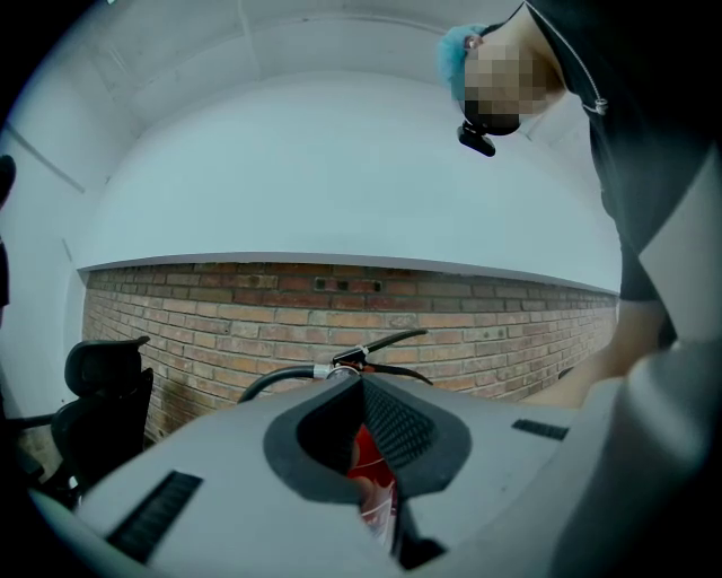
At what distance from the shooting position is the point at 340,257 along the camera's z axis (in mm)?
476

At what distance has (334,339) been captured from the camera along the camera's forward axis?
0.541m

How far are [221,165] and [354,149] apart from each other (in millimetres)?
539

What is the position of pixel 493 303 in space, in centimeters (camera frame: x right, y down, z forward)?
(56.1, 5.7, 61.3)

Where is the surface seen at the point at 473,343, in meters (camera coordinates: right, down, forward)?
(0.433, 0.209, 0.571)

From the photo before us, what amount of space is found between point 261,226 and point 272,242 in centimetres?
7.0

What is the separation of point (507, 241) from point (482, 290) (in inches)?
8.69

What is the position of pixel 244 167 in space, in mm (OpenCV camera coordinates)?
(-431, -453, 479)

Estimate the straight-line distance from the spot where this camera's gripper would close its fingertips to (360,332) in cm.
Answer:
45.0

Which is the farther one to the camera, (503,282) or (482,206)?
(503,282)

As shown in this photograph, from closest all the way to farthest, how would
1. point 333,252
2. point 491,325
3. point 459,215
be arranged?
point 333,252, point 459,215, point 491,325

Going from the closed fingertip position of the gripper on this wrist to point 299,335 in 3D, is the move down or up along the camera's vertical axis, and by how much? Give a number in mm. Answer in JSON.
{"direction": "down", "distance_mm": 100}

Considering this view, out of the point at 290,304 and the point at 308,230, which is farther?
the point at 290,304

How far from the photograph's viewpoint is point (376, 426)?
0.287ft

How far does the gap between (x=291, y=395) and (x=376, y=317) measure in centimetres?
49.9

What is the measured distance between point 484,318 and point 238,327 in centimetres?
93.3

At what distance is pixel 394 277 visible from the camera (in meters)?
0.600

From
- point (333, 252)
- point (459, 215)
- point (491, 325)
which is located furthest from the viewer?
point (491, 325)

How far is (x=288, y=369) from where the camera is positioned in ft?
0.550

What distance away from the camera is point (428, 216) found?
0.491 meters

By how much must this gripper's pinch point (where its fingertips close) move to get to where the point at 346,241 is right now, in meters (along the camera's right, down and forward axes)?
(-0.045, -0.187, 0.346)

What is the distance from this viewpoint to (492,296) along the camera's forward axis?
618mm

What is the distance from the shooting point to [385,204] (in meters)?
0.485

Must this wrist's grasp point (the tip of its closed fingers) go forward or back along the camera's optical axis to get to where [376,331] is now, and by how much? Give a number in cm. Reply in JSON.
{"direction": "forward", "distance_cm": 44.7}

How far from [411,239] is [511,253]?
1.352 ft

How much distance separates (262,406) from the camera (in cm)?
6.2

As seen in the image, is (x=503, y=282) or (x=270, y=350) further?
(x=503, y=282)
